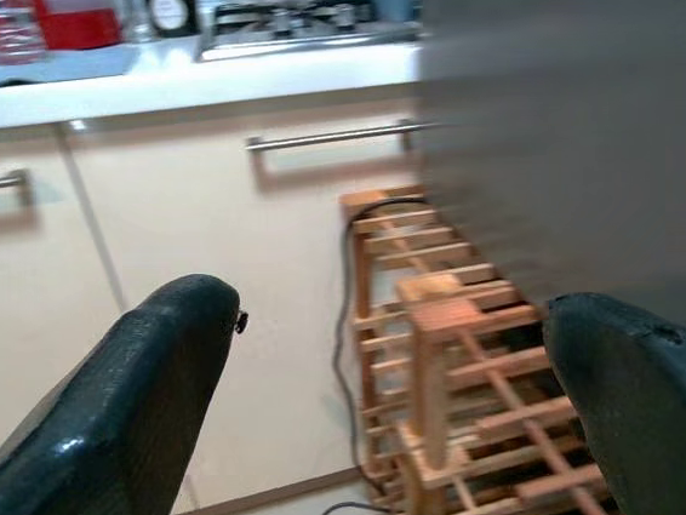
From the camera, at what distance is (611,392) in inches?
3.15

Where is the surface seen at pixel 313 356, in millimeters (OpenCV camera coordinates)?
(-43, 148, 732)

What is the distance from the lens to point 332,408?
2.634 ft

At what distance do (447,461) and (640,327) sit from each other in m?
0.42

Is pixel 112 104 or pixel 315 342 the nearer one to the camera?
pixel 112 104

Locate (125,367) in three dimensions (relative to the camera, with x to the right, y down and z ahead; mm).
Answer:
(-28, 14, 65)

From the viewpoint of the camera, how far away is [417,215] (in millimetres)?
549

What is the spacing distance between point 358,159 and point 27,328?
447mm

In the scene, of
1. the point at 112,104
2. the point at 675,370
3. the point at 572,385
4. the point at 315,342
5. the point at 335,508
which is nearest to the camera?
the point at 675,370

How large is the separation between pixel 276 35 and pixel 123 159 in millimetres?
222

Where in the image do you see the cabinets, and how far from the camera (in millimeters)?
[175,236], 580 millimeters

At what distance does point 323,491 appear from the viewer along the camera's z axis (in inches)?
35.53

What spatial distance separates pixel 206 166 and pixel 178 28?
1.618ft

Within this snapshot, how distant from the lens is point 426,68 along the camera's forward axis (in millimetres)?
480

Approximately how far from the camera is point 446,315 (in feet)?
1.26

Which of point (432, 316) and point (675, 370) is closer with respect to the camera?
point (675, 370)

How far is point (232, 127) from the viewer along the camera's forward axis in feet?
1.75

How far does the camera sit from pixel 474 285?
1.447 ft
